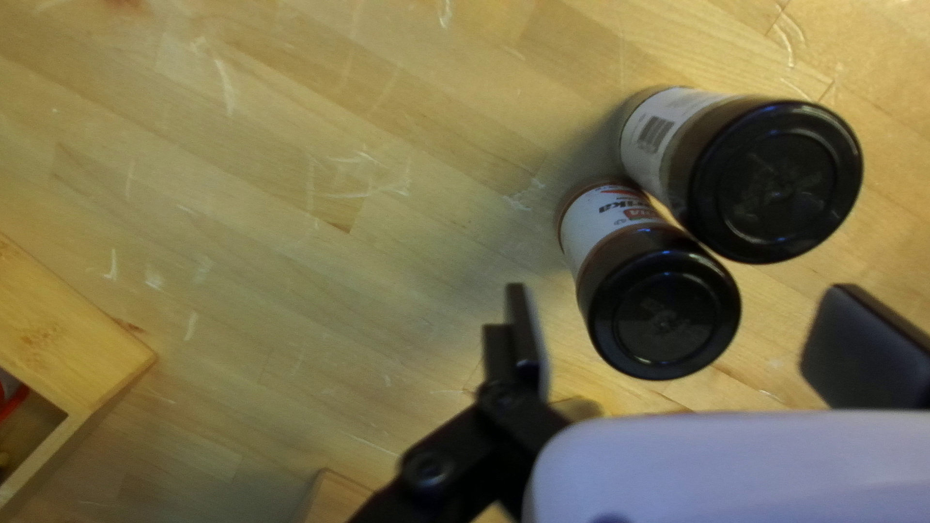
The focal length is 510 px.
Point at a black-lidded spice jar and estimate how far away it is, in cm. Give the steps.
Position in the image: (747, 160)
Edges: (728, 257), (746, 95)
Size in the image = √((746 - 728)² + (257 - 95)²) = 163 px
True size ≈ 4.4 cm
Depth = focal length × true size / size in the image = 510 × 4.4 / 163 = 13.8 cm
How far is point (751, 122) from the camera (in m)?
0.130
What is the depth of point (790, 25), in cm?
21.4
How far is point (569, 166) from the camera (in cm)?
24.2
